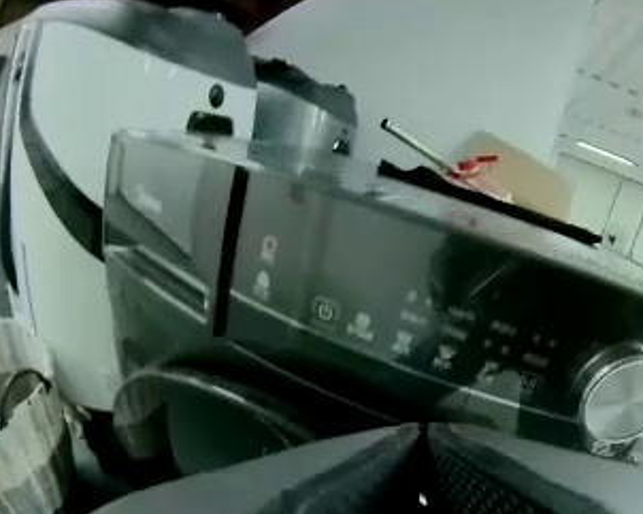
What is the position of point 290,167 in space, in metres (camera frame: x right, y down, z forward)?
(-0.023, -0.064, 0.233)

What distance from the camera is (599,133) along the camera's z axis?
344.5cm

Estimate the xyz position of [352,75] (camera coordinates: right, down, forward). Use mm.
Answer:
(119, -927, 1541)

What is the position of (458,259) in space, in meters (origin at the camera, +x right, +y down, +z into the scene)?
(0.076, 0.001, 0.168)

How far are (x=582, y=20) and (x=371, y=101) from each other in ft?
3.86

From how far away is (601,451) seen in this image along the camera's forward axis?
0.14 m

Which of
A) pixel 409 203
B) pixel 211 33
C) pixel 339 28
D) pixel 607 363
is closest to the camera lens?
pixel 607 363

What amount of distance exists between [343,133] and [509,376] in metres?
1.27

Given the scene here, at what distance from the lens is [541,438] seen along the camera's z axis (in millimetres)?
160

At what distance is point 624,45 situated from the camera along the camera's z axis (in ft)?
5.60

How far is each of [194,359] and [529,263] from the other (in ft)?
0.93

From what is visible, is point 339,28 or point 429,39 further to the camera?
point 339,28

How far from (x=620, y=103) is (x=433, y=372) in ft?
15.03

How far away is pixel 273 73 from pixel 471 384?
4.052ft

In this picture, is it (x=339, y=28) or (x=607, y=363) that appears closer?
(x=607, y=363)

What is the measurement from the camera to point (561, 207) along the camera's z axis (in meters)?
1.16

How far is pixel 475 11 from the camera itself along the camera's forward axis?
1.18 m

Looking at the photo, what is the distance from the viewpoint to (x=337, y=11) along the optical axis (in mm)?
1468

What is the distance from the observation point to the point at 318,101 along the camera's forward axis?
1155mm

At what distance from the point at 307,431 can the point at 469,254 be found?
19.6cm

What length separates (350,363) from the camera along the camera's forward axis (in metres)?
0.21

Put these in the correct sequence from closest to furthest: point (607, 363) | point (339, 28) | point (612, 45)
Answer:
point (607, 363) → point (339, 28) → point (612, 45)

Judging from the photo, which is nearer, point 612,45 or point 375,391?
point 375,391
